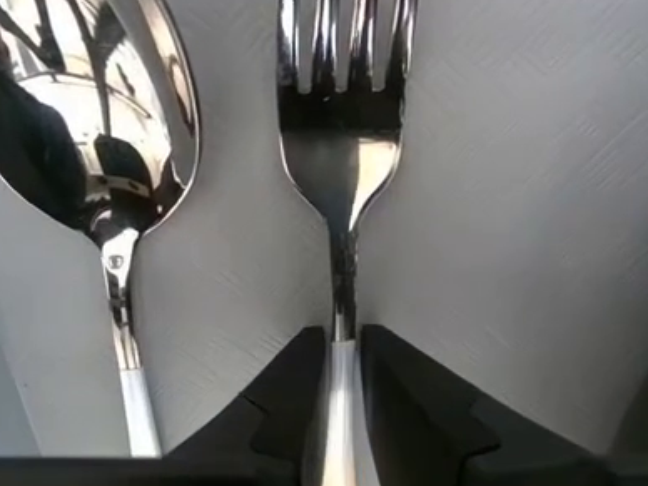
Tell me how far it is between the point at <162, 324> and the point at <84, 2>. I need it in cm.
5.8 centimeters.

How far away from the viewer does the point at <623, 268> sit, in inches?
4.2 inches.

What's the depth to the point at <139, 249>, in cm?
9.7 centimeters.

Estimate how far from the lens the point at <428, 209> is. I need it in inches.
3.9 inches.

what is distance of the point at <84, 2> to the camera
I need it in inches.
2.9 inches.

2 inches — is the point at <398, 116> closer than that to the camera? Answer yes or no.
No.

